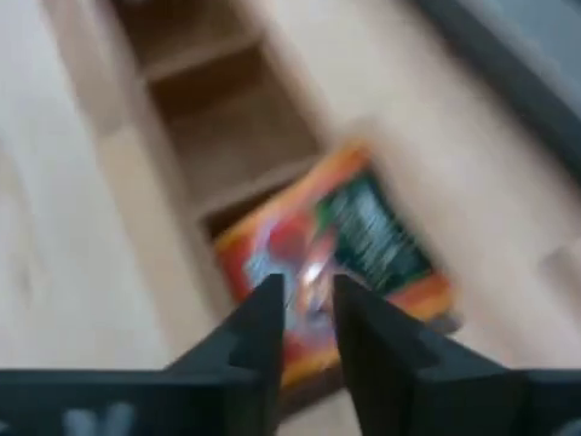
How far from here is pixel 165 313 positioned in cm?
19.0

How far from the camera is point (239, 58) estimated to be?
0.655ft

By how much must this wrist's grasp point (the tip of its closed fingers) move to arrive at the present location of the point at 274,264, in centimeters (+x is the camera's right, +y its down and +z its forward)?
(-1.2, -0.2, 4.1)

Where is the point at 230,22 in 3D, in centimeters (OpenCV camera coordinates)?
(-3.4, -11.2, 22.4)

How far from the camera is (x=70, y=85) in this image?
0.799 ft

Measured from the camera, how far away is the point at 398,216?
144mm

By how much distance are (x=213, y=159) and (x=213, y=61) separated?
5.1 cm

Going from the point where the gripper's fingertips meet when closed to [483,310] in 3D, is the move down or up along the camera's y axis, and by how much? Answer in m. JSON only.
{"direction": "down", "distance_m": 0.026}

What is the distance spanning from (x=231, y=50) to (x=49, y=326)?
16.2 cm

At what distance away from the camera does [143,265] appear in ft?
0.651

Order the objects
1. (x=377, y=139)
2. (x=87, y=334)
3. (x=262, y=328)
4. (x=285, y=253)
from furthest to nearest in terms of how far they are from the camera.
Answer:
1. (x=377, y=139)
2. (x=87, y=334)
3. (x=285, y=253)
4. (x=262, y=328)

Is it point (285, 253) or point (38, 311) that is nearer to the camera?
point (285, 253)

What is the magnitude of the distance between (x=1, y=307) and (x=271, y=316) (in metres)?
0.180

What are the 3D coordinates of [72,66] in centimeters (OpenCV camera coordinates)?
(-14.3, -9.9, 25.0)

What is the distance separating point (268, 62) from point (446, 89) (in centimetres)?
11.9

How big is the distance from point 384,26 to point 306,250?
0.634 feet

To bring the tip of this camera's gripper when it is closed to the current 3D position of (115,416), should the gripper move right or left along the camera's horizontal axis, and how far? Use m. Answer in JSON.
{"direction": "left", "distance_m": 0.022}

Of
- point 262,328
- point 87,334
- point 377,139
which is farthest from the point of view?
point 377,139

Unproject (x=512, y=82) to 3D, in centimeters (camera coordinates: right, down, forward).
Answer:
(12.8, -7.8, 23.2)

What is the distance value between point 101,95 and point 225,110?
3.32 inches

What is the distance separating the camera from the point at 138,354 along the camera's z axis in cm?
18.2

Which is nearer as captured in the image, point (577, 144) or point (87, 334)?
point (87, 334)

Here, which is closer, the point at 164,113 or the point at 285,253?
the point at 285,253

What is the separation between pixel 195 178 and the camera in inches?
8.33

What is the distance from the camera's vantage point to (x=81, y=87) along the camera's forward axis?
0.797 feet

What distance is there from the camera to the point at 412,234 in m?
0.141

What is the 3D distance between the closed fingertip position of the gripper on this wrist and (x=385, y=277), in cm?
3.7
